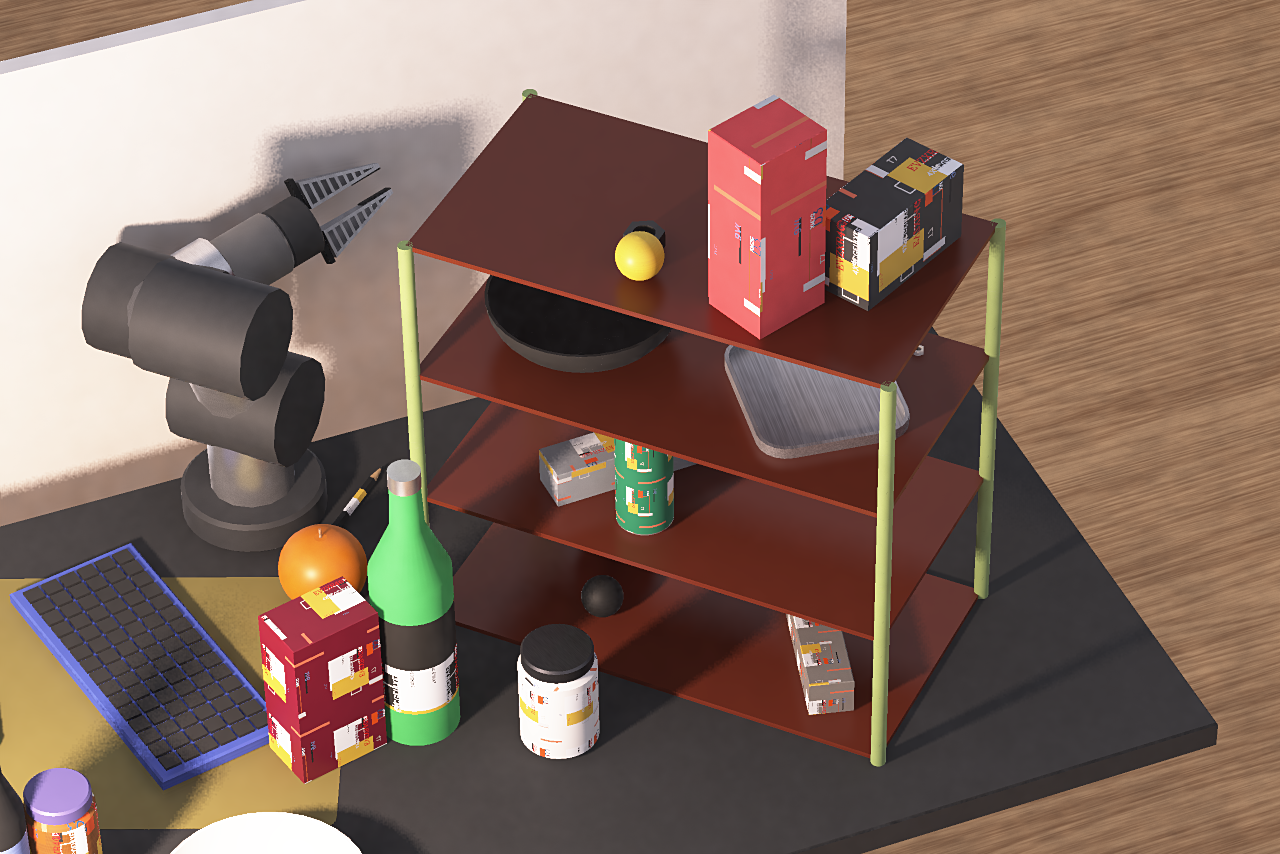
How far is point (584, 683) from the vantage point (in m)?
4.191

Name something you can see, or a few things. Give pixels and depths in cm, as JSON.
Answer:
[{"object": "jar", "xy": [558, 691], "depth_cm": 418.4}]

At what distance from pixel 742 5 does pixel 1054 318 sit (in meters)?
1.136

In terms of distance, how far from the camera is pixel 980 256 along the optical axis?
5794mm

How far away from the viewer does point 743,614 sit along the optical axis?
4382 millimetres

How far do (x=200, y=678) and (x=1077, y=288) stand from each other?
176.4cm

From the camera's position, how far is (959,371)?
4.190 m

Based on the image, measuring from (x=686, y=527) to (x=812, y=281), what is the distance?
1.140 ft

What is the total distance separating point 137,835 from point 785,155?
34.37 inches

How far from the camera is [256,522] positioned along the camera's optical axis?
4445 mm

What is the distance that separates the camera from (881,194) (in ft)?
13.180

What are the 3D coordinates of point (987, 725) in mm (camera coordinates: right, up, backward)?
(318, -273, -4272)

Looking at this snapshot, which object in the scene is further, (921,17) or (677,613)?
(921,17)

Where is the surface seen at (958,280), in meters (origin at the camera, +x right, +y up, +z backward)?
(0.277, 0.127, -4.055)

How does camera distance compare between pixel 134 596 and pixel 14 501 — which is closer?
pixel 134 596

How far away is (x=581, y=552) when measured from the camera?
4451mm

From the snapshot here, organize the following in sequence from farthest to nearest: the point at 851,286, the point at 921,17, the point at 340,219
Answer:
the point at 921,17, the point at 340,219, the point at 851,286

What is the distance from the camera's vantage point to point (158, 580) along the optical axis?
4.415 meters
